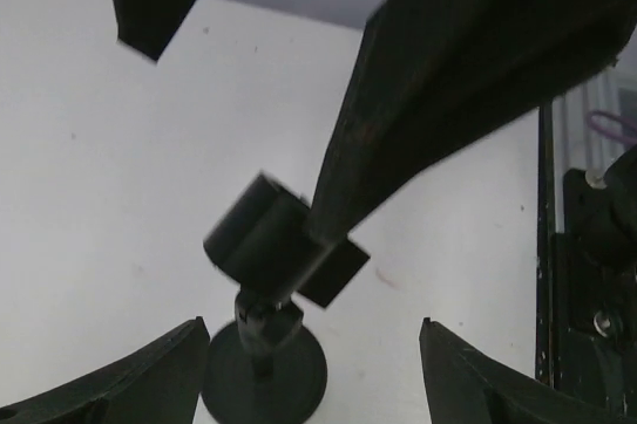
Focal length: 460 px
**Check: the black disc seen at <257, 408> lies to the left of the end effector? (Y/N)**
Y

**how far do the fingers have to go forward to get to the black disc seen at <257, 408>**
approximately 3.2 inches

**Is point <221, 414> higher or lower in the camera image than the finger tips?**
lower

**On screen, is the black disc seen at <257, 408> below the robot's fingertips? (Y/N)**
Y

